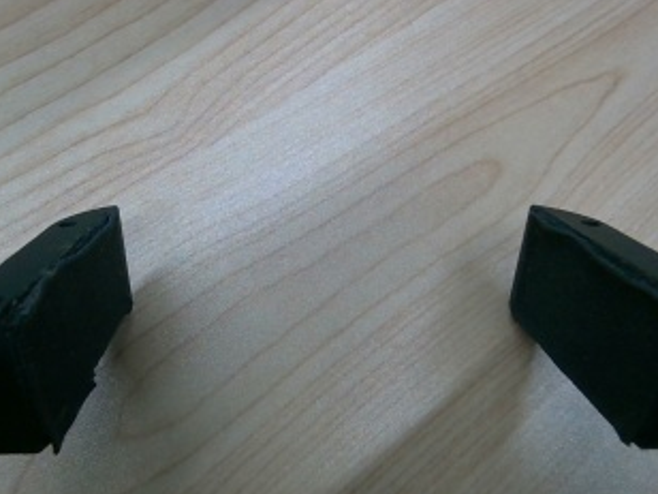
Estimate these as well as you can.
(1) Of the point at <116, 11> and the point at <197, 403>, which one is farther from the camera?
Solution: point at <116, 11>
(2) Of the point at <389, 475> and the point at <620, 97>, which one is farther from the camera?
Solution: point at <620, 97>
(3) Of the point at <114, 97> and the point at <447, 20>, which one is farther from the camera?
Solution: point at <447, 20>
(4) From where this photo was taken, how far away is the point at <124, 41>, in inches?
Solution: 5.0
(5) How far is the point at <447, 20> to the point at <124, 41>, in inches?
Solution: 3.7
